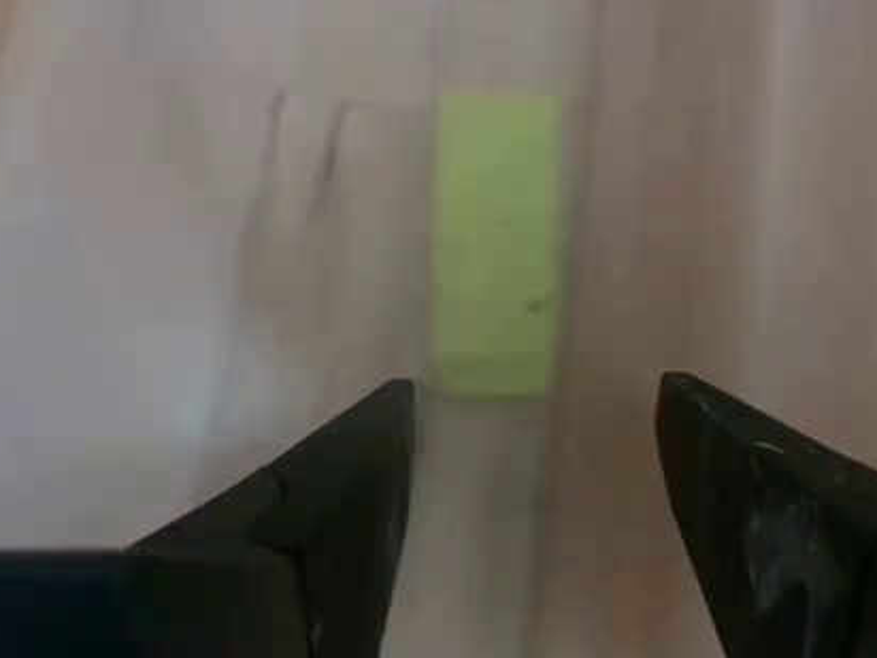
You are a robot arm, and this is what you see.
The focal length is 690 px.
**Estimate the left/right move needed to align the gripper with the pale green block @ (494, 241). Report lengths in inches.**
0.3 in left

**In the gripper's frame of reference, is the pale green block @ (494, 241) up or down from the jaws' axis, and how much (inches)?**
0.8 in up

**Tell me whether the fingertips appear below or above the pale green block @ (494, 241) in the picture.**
Below

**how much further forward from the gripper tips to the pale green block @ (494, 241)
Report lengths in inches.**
Roughly 0.7 in

